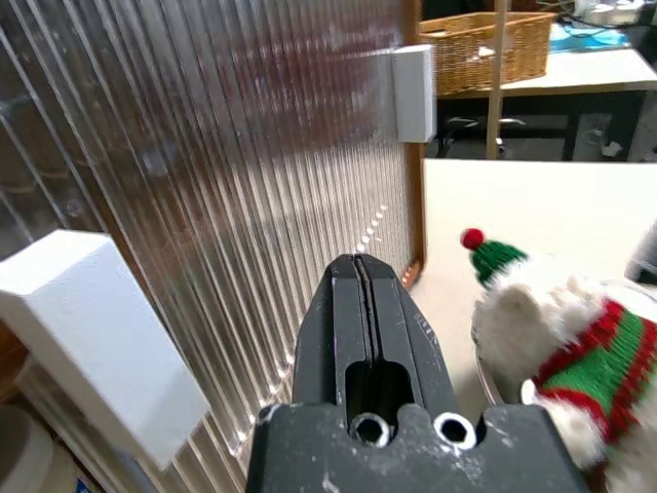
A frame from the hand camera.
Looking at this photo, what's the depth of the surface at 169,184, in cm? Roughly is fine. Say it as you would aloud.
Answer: twelve centimetres
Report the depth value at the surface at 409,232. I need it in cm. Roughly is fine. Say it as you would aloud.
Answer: thirty-two centimetres
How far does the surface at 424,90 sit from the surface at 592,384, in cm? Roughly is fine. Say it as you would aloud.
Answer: nineteen centimetres
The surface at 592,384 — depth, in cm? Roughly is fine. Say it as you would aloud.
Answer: seventeen centimetres
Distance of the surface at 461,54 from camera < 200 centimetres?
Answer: yes
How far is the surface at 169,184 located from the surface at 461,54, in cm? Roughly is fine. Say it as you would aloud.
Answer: ninety centimetres
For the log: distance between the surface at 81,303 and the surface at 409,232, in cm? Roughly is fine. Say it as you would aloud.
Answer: twenty-seven centimetres
